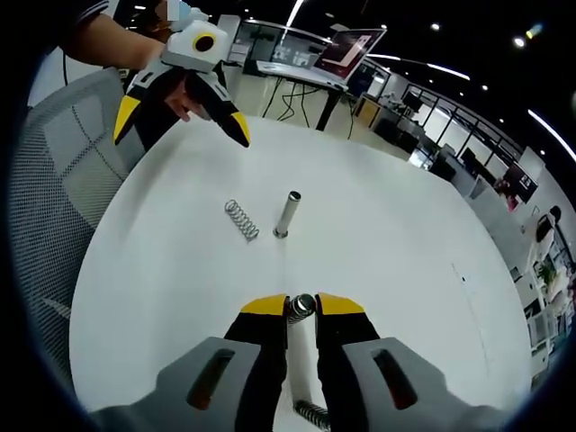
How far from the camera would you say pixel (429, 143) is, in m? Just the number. 3.950
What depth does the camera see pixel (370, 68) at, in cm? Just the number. 403.9
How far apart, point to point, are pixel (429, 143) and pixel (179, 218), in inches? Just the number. 222.0
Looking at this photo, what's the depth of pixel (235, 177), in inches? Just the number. 10.3
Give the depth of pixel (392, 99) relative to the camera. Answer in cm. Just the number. 389.3
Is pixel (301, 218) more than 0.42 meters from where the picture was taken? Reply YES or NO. NO
